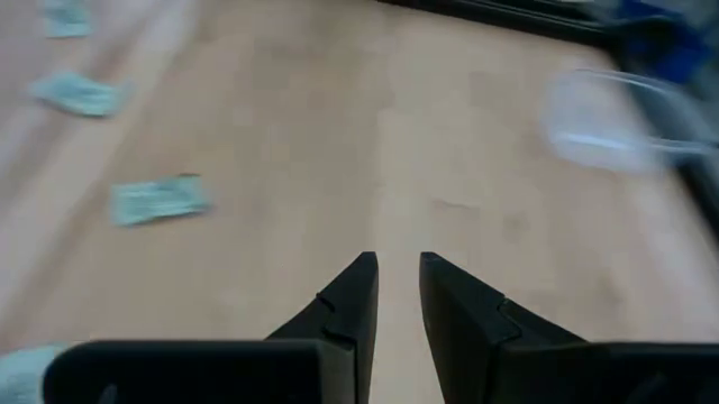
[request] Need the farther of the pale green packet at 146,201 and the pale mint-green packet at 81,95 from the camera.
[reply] The pale mint-green packet is deeper.
